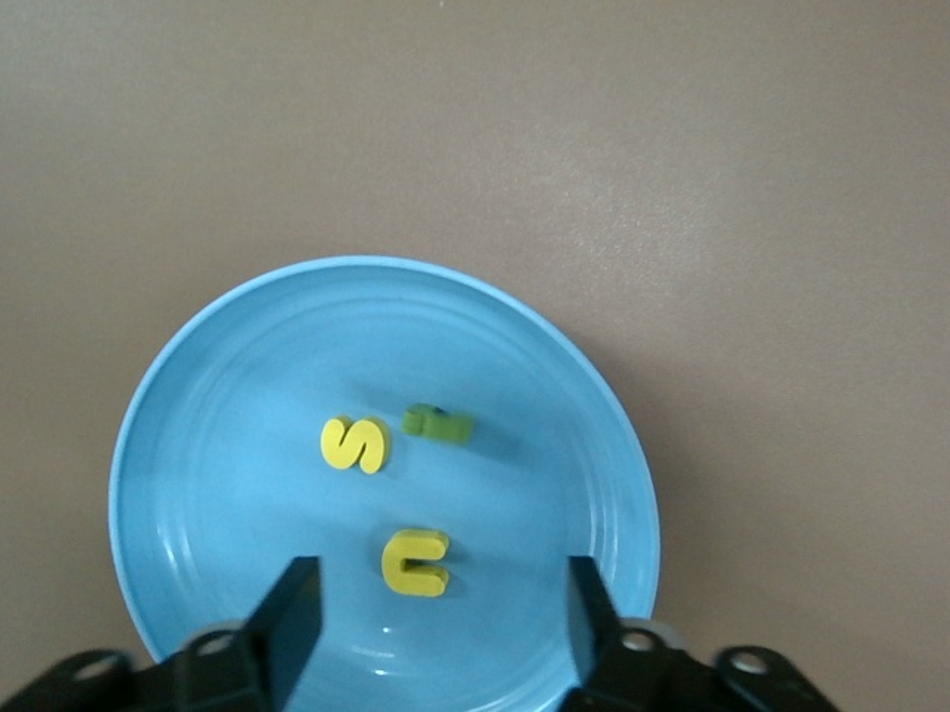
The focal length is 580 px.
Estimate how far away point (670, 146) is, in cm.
19.8
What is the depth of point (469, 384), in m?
0.207
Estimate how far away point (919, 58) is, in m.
0.186
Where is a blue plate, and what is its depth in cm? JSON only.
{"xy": [226, 490], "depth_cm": 22.1}
